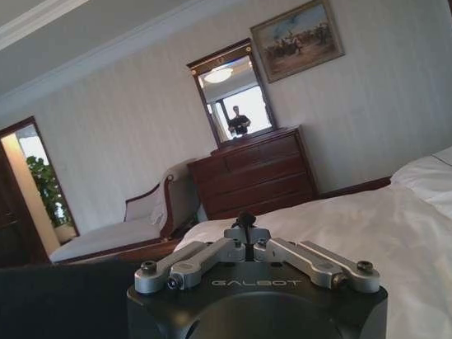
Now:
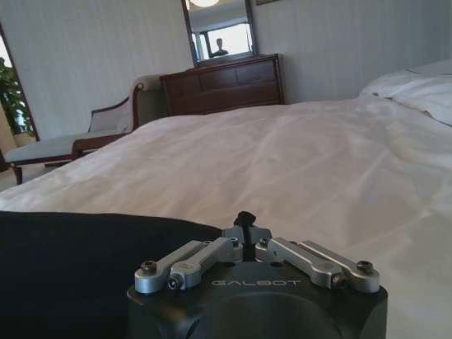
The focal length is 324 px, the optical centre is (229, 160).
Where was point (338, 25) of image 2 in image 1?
[351, 90]
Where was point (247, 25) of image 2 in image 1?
[263, 103]
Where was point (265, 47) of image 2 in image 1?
[283, 120]
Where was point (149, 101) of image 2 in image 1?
[180, 190]
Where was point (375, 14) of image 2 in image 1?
[385, 75]
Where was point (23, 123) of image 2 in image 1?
[62, 215]
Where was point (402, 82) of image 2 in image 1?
[435, 188]
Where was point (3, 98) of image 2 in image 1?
[43, 194]
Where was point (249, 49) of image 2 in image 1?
[268, 124]
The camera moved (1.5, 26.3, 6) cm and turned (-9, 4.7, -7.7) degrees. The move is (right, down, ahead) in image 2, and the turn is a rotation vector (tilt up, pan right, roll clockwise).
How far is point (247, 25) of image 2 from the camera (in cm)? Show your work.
Same point in image 1: (263, 103)
Lens distortion: small
Corrected for the turn = (263, 103) rotated by (9, -4.7, 7.7) degrees = (248, 53)
Disparity in y = 53 - 25 = 28 px
Pixels from centre = 53 - 160 = -107 px
Depth = (focal length * move down - pixels from centre * move ahead) / disparity = (324 * 26.3 - (-107) * 6) / 28 = (8521.2 - (-642)) / 28 = 9163.2 / 28 = 327.3 cm
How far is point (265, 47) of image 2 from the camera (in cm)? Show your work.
Same point in image 1: (283, 120)
Lens distortion: small
Corrected for the turn = (283, 120) rotated by (9, -4.7, 7.7) degrees = (266, 74)
Disparity in y = 74 - 47 = 27 px
Pixels from centre = 74 - 160 = -86 px
Depth = (focal length * move down - pixels from centre * move ahead) / disparity = (324 * 26.3 - (-86) * 6) / 27 = (8521.2 - (-516)) / 27 = 9037.2 / 27 = 334.7 cm
